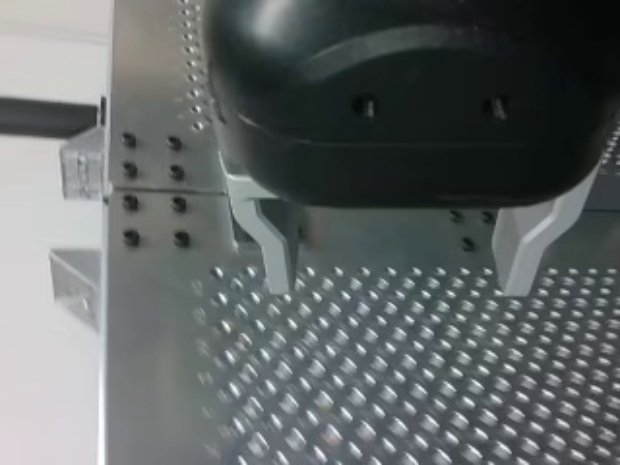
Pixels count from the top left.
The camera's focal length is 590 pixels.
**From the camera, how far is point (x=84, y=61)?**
about 522 millimeters

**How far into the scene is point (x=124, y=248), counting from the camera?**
about 370 millimeters

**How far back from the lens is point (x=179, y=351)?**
about 332 millimeters

